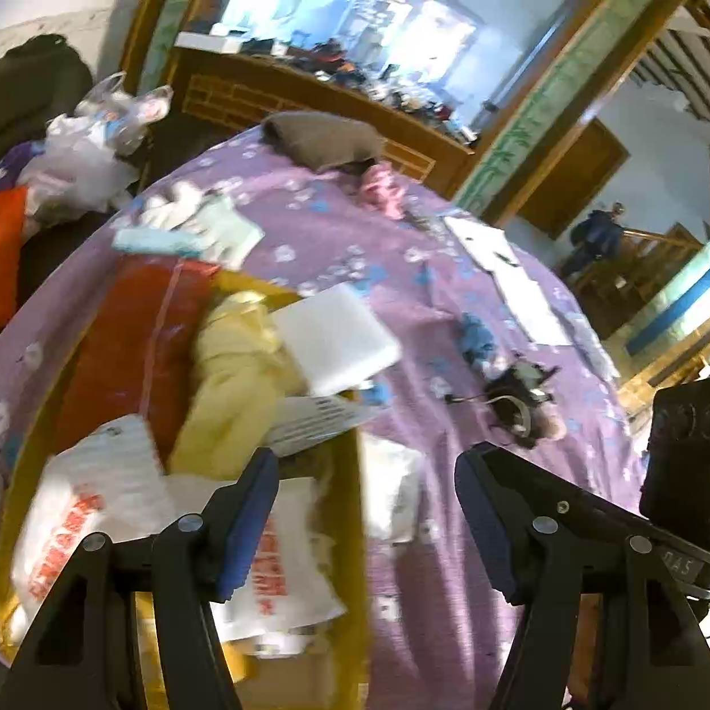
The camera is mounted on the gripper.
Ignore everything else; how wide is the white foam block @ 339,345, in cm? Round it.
7 centimetres
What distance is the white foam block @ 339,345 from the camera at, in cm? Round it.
24 centimetres
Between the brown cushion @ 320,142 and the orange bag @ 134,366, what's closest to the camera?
the orange bag
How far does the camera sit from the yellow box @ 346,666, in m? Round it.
0.13 metres
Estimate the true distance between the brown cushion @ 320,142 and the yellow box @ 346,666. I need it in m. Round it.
0.64 metres
